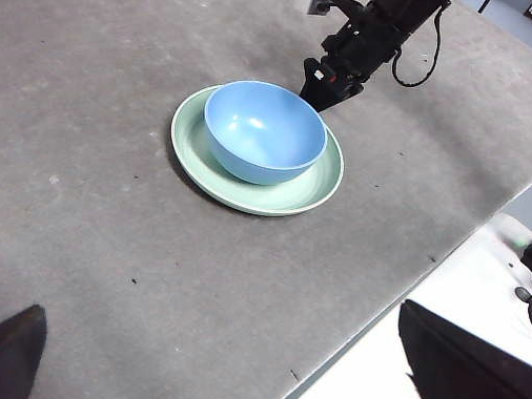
Q: Sideways adjustment for the green plate at column 302, row 194? In mm, please.
A: Right by 85 millimeters
Q: How far does the arm still need to advance before the fingertips are even with the green plate at column 302, row 194? In mm, please.
A: Around 393 millimeters
